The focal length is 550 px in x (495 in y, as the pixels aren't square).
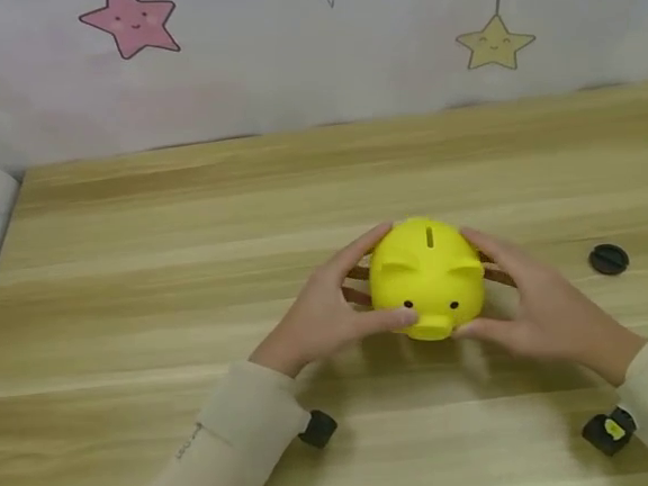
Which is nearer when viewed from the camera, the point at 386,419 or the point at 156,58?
the point at 386,419

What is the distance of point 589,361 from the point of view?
41.0 cm

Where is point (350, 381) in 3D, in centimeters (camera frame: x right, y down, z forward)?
(2.6, 14.8, 53.7)

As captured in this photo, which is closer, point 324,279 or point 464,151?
point 324,279

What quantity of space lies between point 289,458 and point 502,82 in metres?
0.533

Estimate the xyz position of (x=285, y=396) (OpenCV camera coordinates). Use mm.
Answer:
(-30, 135, 445)

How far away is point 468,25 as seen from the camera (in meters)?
0.605

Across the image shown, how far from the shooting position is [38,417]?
23.00 inches

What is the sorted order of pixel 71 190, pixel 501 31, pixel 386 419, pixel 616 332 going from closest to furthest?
pixel 616 332
pixel 386 419
pixel 501 31
pixel 71 190

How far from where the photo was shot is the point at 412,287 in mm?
442

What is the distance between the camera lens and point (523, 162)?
626 mm

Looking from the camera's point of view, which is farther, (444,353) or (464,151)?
(464,151)

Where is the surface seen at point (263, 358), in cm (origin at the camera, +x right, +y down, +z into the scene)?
(-5.0, 10.6, 46.2)

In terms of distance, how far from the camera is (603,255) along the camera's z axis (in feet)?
1.861

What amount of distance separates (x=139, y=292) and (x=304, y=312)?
269 millimetres

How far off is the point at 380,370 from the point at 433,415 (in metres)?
0.065

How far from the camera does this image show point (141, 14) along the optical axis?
589mm

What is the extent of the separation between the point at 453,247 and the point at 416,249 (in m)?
0.030

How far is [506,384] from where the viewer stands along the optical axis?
1.708 ft

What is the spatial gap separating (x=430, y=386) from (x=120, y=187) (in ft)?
1.559

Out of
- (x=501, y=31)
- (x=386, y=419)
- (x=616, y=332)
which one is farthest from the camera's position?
(x=501, y=31)

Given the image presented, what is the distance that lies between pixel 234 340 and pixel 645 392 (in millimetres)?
383

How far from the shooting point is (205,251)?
65.4cm
